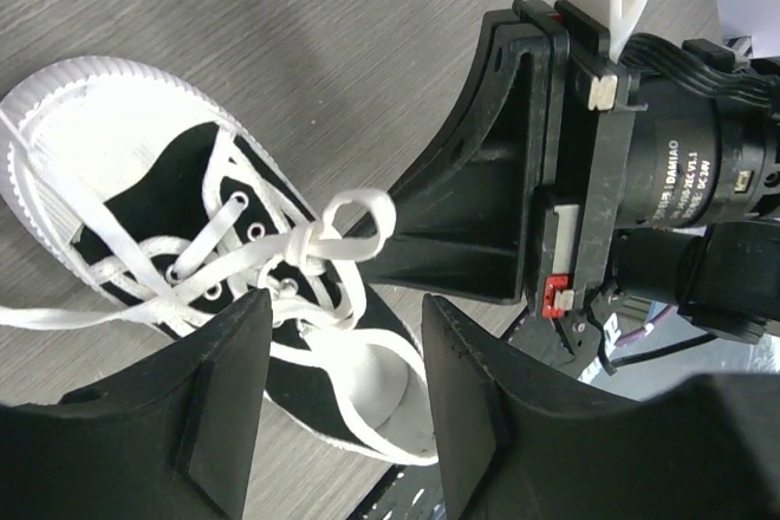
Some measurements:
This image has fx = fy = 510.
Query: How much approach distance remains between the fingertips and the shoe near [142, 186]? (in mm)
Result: Approximately 62 mm.
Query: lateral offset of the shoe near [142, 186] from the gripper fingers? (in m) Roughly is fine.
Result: Left by 0.08 m.
